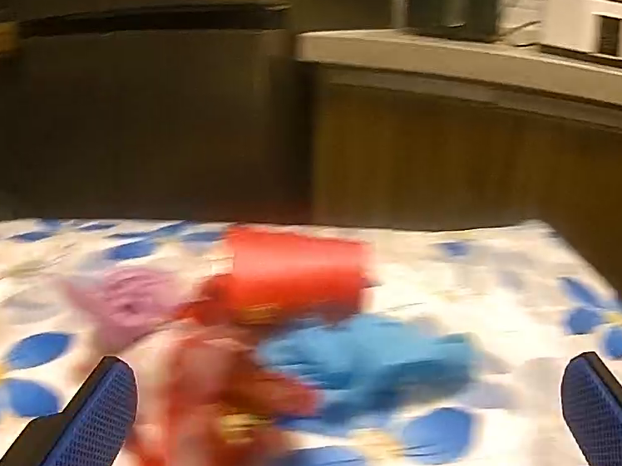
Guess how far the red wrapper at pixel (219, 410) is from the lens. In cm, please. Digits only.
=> 20.2
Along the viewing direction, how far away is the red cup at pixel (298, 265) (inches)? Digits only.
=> 11.2
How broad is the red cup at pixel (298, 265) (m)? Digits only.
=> 0.056
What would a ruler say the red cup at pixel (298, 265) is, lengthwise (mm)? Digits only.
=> 83
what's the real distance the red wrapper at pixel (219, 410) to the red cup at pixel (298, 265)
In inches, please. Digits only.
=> 4.0
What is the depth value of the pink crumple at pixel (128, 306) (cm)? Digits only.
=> 27.5
